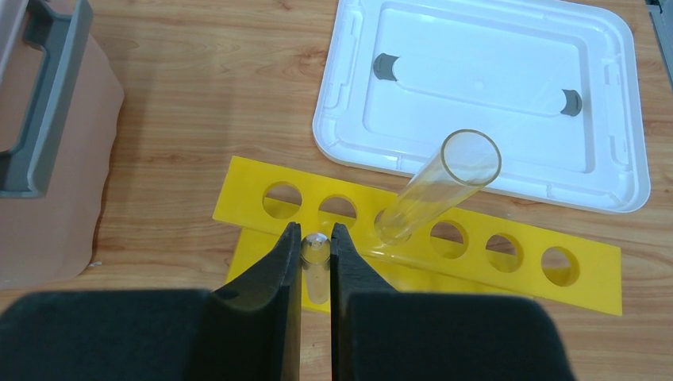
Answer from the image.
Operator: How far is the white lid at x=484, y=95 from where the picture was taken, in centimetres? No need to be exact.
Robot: I'd estimate 32 cm.
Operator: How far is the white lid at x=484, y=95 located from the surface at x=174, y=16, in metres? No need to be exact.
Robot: ~0.31 m
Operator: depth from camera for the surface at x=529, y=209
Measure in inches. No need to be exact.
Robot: Depth: 12 in.
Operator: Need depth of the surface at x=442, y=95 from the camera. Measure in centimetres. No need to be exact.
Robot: The depth is 32 cm.
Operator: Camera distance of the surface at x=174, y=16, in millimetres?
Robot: 331 mm from the camera.
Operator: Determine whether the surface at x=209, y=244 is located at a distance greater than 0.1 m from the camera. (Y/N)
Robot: Y
